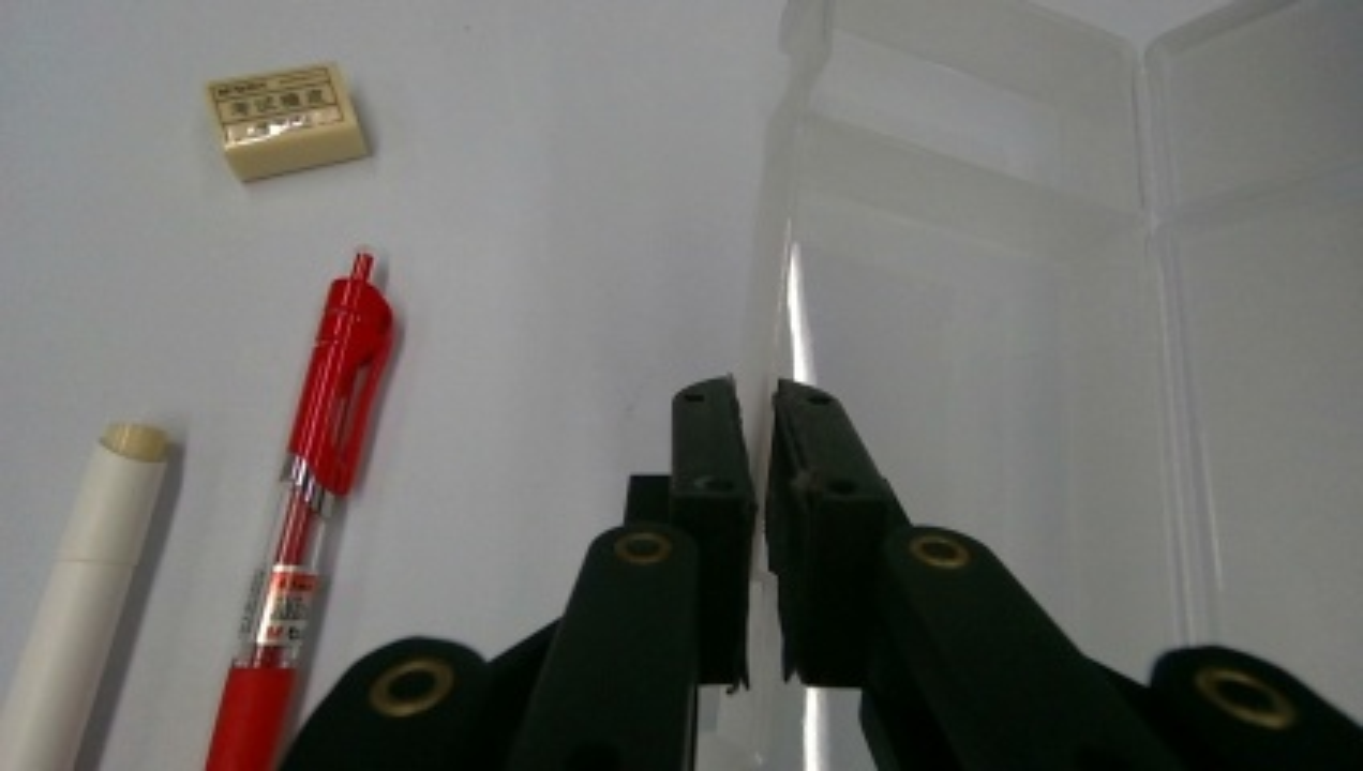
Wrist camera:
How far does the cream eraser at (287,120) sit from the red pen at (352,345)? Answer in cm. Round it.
6 cm
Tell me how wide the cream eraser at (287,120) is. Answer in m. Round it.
0.03 m
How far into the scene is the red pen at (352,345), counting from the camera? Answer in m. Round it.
0.16 m
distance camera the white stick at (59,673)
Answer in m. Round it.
0.13 m
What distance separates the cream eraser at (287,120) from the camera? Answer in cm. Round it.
17 cm
